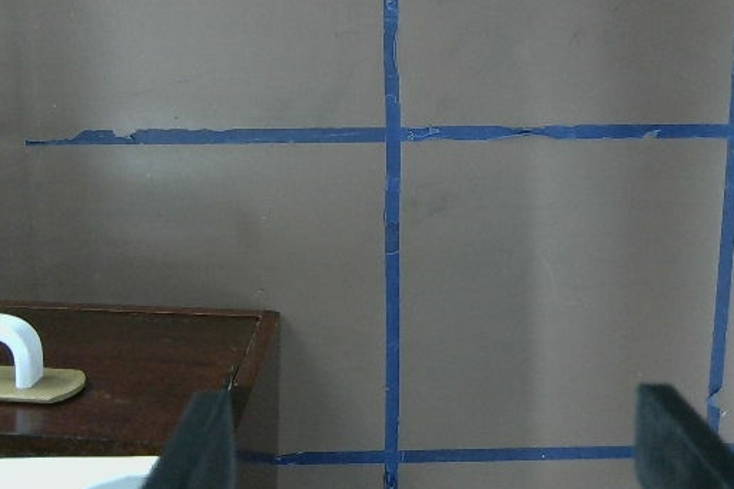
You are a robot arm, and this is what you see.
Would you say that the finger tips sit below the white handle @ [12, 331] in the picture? yes
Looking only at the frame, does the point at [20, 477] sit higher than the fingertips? no
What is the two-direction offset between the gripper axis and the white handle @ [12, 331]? left 18.3 cm, down 3.3 cm
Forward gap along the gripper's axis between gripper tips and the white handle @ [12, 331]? approx. 14.5 cm
